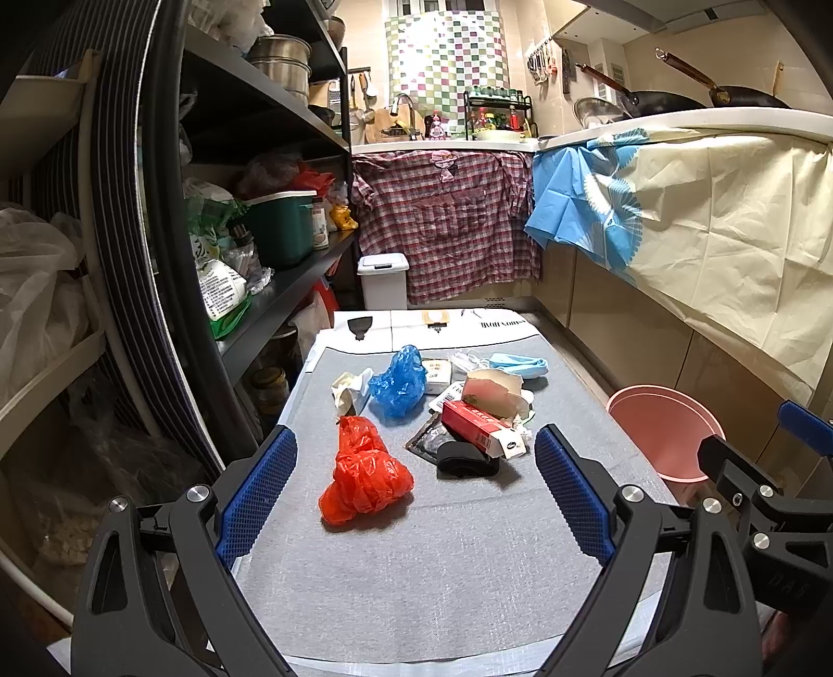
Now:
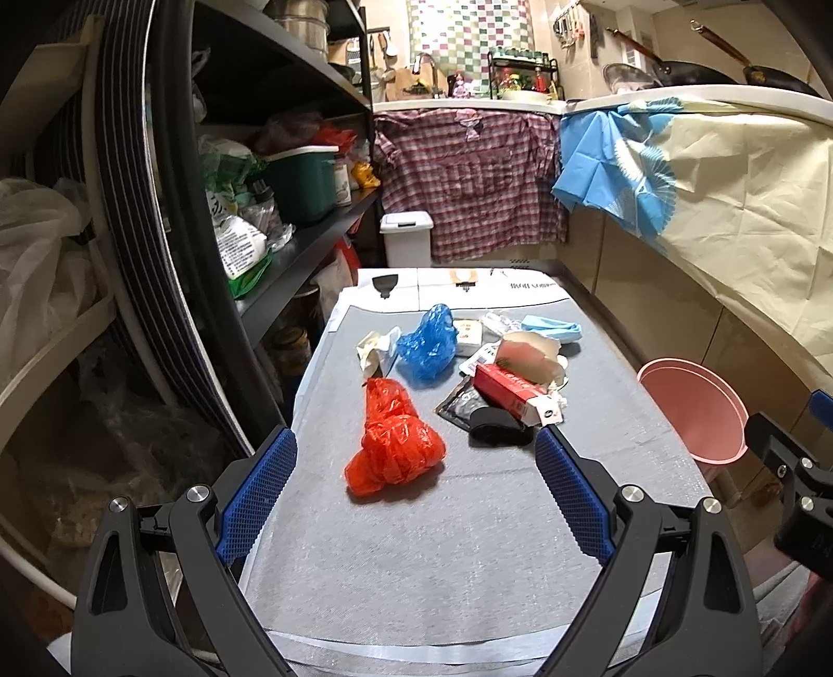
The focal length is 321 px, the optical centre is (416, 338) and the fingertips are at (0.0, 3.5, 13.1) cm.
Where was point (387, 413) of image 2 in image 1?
[358, 448]
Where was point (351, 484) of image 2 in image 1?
[325, 513]
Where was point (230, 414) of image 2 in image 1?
[211, 446]
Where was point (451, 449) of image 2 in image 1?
[419, 481]
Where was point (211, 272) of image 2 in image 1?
[193, 312]
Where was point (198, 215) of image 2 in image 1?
[183, 256]
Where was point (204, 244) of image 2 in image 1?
[188, 285]
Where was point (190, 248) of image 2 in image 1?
[175, 289]
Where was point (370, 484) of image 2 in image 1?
[342, 514]
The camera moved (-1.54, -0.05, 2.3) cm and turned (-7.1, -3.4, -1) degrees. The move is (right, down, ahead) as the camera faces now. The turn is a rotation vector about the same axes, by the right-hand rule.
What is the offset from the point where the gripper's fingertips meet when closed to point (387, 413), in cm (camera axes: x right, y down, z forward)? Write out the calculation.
Same point in image 1: (358, 448)
Lens distortion: small
With the camera's turn undone = (358, 448) rotated by (7.1, 3.4, 1) degrees = (378, 404)
Parallax in x = 378 - 387 = -9 px, too small to triangulate
Depth by eye ≈ 31.8 cm
Right of the camera = (x - centre x) · depth / focal length = (387 - 416) · 31.8 / 321 = -2.9 cm
Down from the camera = (y - centre y) · depth / focal length = (413 - 338) · 31.8 / 321 = 7.4 cm
Offset = (right, down, depth) - fingertips = (-2.9, 7.4, 31.8) - (0.0, 3.5, 13.1) = (-2.9, 3.9, 18.7) cm
Is that point where the fingertips would close? no
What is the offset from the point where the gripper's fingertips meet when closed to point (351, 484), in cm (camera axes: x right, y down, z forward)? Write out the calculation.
Same point in image 1: (325, 513)
Lens distortion: too large to triangulate
Depth by eye ≈ 26.7 cm
Right of the camera ≈ -6.0 cm
Down from the camera ≈ 13.2 cm
Offset = (right, down, depth) - fingertips = (-6.0, 13.2, 26.7) - (0.0, 3.5, 13.1) = (-6.0, 9.7, 13.6) cm
Is that point where the fingertips would close? no
